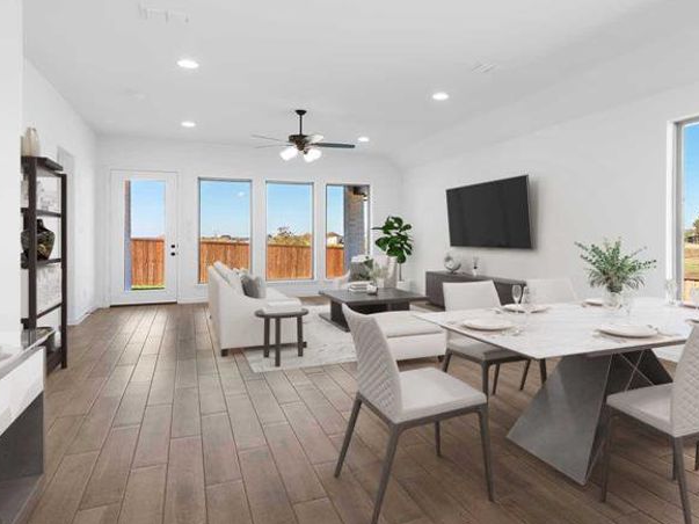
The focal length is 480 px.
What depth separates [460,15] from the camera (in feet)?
10.9

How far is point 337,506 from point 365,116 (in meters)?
5.20

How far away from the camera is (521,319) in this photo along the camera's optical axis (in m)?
2.44

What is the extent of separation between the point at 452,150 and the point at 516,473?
19.2 ft

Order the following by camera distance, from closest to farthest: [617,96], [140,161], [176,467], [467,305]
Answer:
[176,467], [467,305], [617,96], [140,161]

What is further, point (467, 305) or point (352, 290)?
point (352, 290)

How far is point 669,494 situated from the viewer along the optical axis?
2.01 metres

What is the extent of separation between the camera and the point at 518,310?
8.57 feet

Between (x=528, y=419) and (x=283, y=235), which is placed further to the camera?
(x=283, y=235)

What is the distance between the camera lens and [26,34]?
404cm

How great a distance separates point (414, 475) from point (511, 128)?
15.8 feet

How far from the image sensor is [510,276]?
20.7ft

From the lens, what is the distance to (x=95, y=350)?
505 cm

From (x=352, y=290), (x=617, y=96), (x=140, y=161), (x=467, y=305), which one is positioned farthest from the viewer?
(x=140, y=161)

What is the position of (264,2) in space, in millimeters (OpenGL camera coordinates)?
(-547, 1755, -3291)

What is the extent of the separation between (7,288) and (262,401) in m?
1.59

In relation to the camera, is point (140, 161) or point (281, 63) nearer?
point (281, 63)

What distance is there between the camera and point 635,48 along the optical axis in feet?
12.2

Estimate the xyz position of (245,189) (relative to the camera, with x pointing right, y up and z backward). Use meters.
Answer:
(-1.77, 1.30, -8.79)

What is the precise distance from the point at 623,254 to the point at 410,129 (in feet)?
12.0

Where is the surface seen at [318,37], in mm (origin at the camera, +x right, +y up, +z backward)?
(-223, 1789, -3833)

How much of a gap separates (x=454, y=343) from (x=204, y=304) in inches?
243

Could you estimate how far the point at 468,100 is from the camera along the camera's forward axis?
552 centimetres
